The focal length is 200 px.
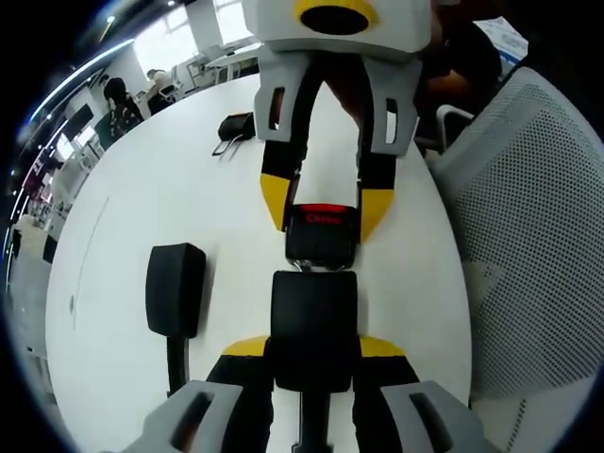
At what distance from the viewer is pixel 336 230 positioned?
13.2 centimetres

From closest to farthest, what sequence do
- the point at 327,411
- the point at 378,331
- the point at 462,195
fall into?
the point at 327,411 < the point at 378,331 < the point at 462,195

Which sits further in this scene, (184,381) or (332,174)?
(332,174)

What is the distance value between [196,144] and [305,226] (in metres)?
0.25

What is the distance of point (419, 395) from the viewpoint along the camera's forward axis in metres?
0.05

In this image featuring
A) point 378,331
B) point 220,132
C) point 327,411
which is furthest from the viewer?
point 220,132

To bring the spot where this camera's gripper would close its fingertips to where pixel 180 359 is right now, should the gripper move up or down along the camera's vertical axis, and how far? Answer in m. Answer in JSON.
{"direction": "down", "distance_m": 0.036}

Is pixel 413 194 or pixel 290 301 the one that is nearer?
pixel 290 301

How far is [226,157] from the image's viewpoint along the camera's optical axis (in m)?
0.22

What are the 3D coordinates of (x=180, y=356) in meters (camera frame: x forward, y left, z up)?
(0.115, 0.105, -0.092)

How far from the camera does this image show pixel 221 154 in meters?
0.21

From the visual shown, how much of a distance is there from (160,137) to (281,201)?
0.41 metres

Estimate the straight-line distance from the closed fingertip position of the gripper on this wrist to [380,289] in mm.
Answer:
56

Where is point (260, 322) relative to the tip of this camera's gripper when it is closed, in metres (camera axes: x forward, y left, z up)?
(0.017, 0.040, 0.000)

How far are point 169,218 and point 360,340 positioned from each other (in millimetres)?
223

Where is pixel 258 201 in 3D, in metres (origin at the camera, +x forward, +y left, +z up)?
(0.180, 0.050, 0.037)

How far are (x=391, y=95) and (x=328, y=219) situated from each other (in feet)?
0.29

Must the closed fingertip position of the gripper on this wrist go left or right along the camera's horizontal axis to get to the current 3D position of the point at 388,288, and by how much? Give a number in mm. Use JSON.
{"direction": "right", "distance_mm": 52}

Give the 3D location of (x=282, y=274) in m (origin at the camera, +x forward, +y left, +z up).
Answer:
(0.113, 0.016, -0.019)

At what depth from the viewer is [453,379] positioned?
95mm

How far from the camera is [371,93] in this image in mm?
87

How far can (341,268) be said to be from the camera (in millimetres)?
136

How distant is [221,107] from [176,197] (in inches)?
9.78

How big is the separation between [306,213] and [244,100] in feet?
1.10

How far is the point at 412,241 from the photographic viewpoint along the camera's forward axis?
14.9 cm

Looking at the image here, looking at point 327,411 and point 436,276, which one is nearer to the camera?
point 327,411

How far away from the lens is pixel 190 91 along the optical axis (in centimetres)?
243.6
